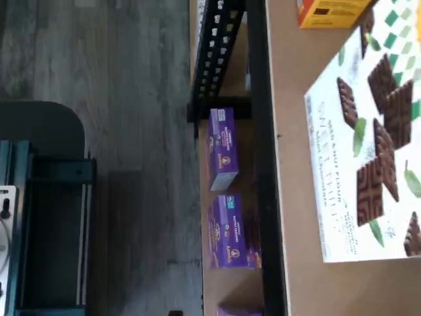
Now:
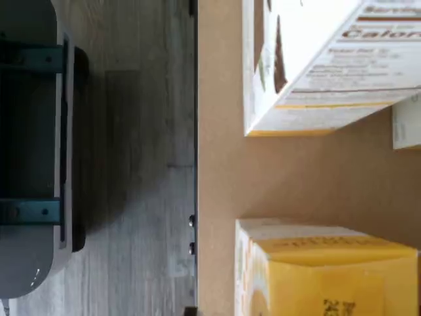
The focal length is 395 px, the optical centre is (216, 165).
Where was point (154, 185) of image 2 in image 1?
[154, 283]
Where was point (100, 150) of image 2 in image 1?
[101, 249]
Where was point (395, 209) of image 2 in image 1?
out of view
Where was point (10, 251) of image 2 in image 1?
out of view
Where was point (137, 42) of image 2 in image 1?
[139, 146]
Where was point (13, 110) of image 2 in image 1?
[39, 218]
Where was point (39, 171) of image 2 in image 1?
[61, 278]
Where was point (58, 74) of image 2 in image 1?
[83, 185]
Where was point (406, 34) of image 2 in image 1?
out of view
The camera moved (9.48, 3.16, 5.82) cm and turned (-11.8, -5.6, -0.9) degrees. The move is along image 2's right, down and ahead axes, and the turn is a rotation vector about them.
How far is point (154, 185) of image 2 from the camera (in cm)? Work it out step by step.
Same point in image 1: (154, 283)
Lens distortion: small
Corrected for the turn = (154, 283) rotated by (11.8, 5.6, 0.9) degrees = (194, 197)
Disparity in x = 194 − 154 = 40 px
Pixels from centre = 194 − 216 = -22 px
Depth = (focal length × move right − pixels from centre × move ahead) ÷ disparity = (395 × 9.48 − (-22) × 5.82) ÷ 40 = (3744.6 − (-128.04)) ÷ 40 = 3872.64 ÷ 40 = 96.8 cm
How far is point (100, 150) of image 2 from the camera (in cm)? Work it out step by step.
Same point in image 1: (101, 249)
Lens distortion: small
Corrected for the turn = (101, 249) rotated by (11.8, 5.6, 0.9) degrees = (143, 164)
Disparity in x = 143 − 100 = 43 px
Pixels from centre = 143 − 216 = -73 px
Depth = (focal length × move right − pixels from centre × move ahead) ÷ disparity = (395 × 9.48 − (-73) × 5.82) ÷ 43 = (3744.6 − (-424.86)) ÷ 43 = 4169.46 ÷ 43 = 97.0 cm
